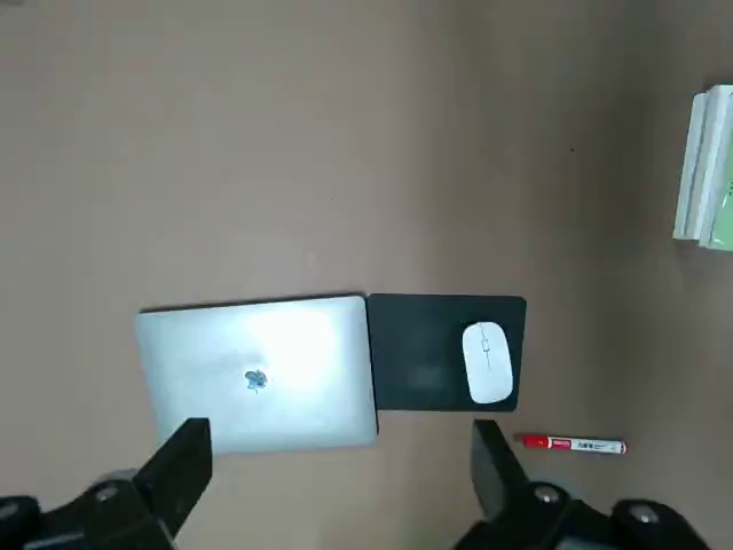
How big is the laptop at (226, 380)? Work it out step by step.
Real size ≈ 30.5 cm
Endpoints: (149, 386), (371, 369)
Size in pixels = √((371 − 149)² + (386 − 369)²) = 223 px
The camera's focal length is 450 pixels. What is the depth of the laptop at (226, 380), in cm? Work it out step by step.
Distance from the camera = focal length × real size ÷ size in pixels = 450 × 30.5 ÷ 223 = 61.5 cm
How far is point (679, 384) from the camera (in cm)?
60.1
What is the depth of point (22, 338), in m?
0.599
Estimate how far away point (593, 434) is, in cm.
61.7
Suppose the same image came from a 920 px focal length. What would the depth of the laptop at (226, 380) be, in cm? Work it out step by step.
Distance from the camera = focal length × real size ÷ size in pixels = 920 × 30.5 ÷ 223 = 125.8 cm
